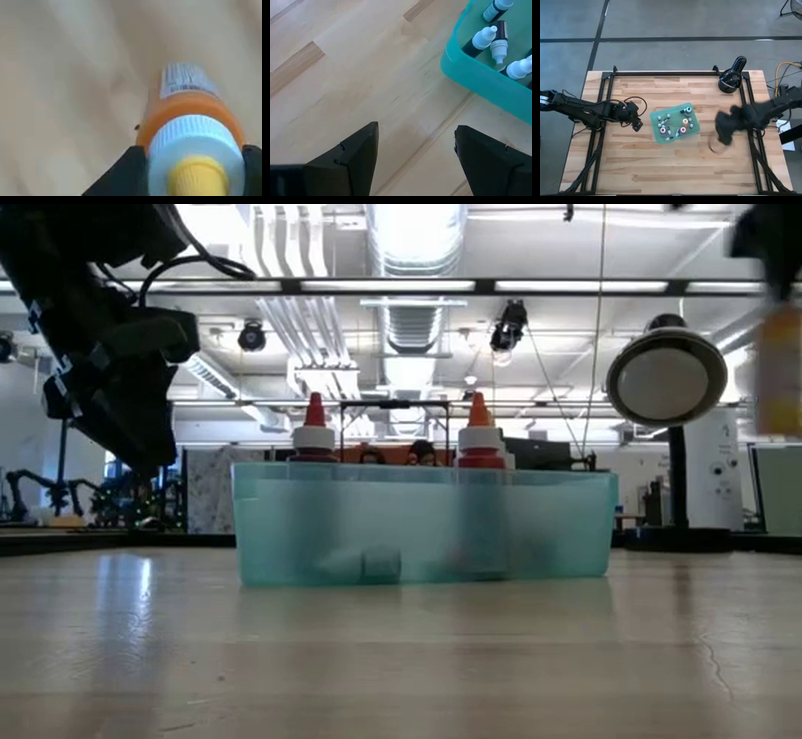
The small bottle at (190, 163) and point (89, 100) differ in depth, and the closer of them is the small bottle at (190, 163).
Point (240, 38) appears at a camera distance of 27.4 centimetres.
In the real scene, point (48, 77) and the small bottle at (190, 163) are separated by 20.4 centimetres, point to point.
The camera sees point (86, 18) at a depth of 27.4 centimetres.
The 3D distance between point (89, 100) and point (91, 46) comes to 3.9 centimetres.
